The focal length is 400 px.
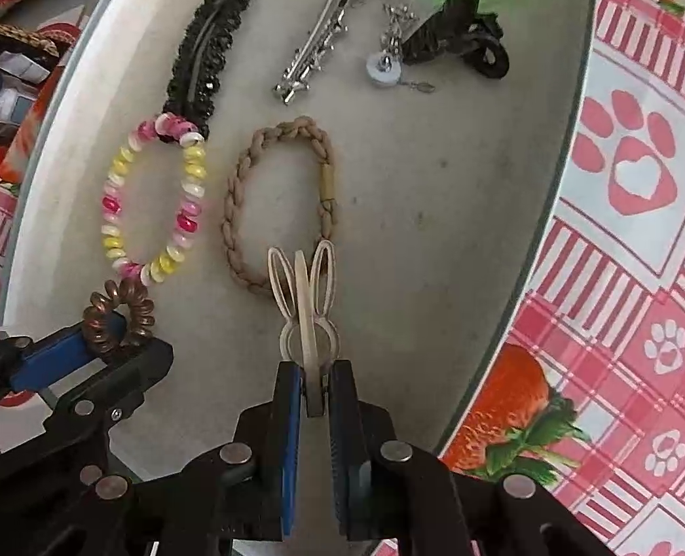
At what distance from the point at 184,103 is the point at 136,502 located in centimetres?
14.8

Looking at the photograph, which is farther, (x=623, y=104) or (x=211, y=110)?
(x=211, y=110)

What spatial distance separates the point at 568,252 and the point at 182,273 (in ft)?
0.468

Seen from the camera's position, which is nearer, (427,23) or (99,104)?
(427,23)

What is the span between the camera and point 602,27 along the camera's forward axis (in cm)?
10.8

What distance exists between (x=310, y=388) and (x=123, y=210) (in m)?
0.118

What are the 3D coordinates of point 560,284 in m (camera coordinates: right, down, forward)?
(0.071, 0.002, 0.118)

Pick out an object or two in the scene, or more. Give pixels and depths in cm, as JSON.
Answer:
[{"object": "bunny clip", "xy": [304, 304], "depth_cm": 12.7}]

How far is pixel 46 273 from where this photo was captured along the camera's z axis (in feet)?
0.588

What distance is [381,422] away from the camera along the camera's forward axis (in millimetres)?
94

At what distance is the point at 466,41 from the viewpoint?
0.361 feet

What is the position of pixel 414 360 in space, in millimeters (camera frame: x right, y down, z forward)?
(23, 27, 127)

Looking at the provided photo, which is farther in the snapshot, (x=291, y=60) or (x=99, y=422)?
(x=291, y=60)

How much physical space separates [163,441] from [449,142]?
16.7 centimetres

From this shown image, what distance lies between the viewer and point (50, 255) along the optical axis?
0.587 ft

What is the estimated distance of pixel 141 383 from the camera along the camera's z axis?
0.133 metres

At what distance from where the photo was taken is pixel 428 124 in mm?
126

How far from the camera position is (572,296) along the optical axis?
116 mm
